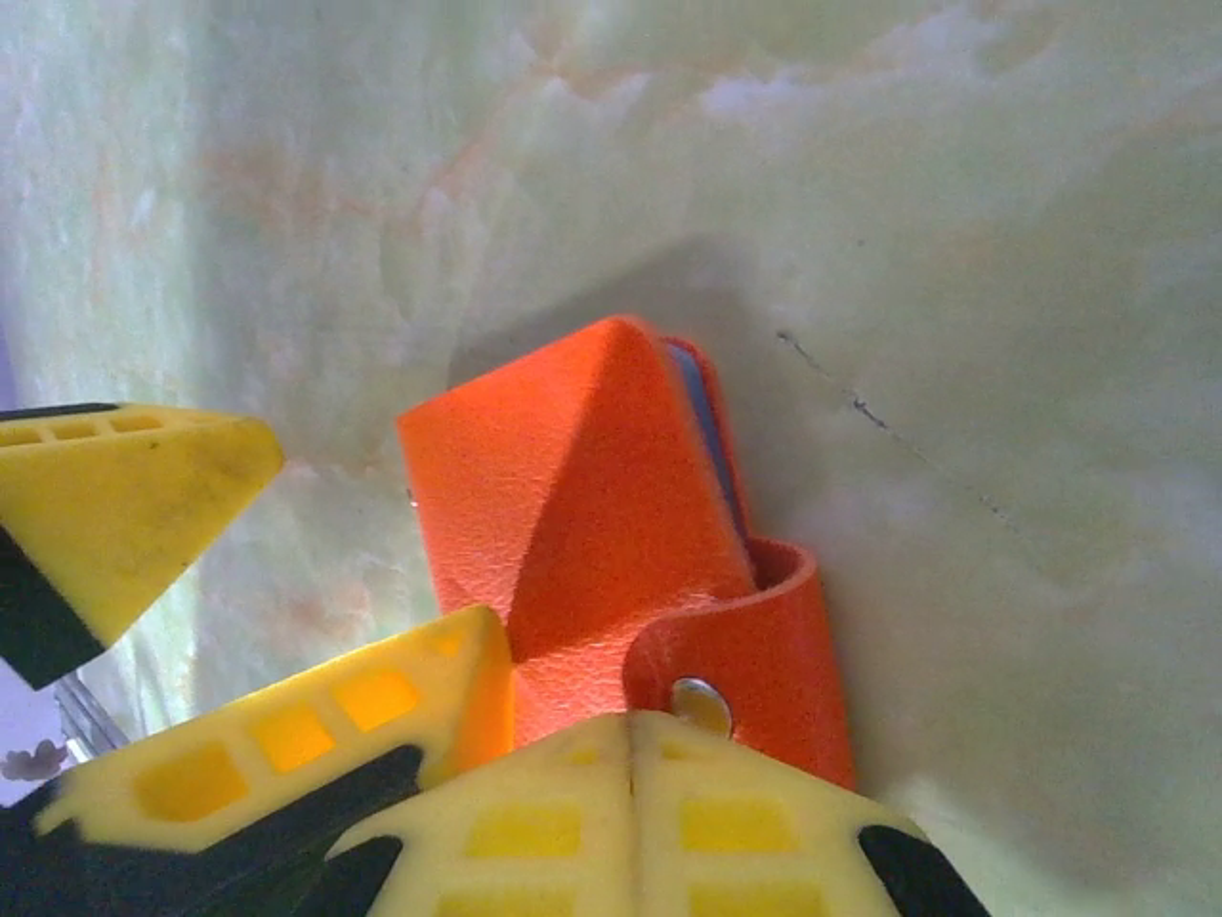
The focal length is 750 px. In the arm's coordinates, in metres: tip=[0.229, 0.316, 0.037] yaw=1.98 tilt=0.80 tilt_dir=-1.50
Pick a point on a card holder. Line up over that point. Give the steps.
Card holder: pixel (575, 518)
Going straight down, the gripper lands at: (742, 681)
Error right in the picture: about -0.021 m
Error up in the picture: about 0.024 m
Picture right, in the arm's axes = (cos(yaw), sin(yaw)) = (cos(1.98), sin(1.98)) = (-0.398, 0.917)
Picture up, in the arm's axes = (-sin(yaw), cos(yaw)) = (-0.917, -0.398)
Move = error right * picture right + error up * picture up = -0.021 * (-0.398, 0.917) + 0.024 * (-0.917, -0.398) = (-0.014, -0.029) m
Goal = tip + move = (0.229, 0.316) + (-0.014, -0.029) = (0.215, 0.287) m
Length of the move = sqrt((-0.014)^2 + (-0.029)^2) = 0.032 m
Lined up to begin with (within 0.02 m)? 0.032 >= 0.02, so no
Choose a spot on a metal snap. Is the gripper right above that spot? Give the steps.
Metal snap: pixel (701, 705)
Going straight down, the gripper lands at: (742, 681)
Error right in the picture: about 0.006 m, ignoring height (the point only appears left of the landing spot because of the viewpoint)
Error up in the picture: about 0.005 m, ignoring height (the point only appears below the landing spot because of the viewpoint)
Picture right, in the arm's axes = (cos(yaw), sin(yaw)) = (cos(1.98), sin(1.98)) = (-0.398, 0.917)
Picture up, in the arm's axes = (-sin(yaw), cos(yaw)) = (-0.917, -0.398)
Move = error right * picture right + error up * picture up = 0.006 * (-0.398, 0.917) + 0.005 * (-0.917, -0.398) = (-0.007, 0.004) m
Goal = tip + move = (0.229, 0.316) + (-0.007, 0.004) = (0.222, 0.320) m
Length of the move = sqrt((-0.007)^2 + 0.004^2) = 0.008 m
Lined up (within 0.02 m)? 0.008 < 0.02, so yes
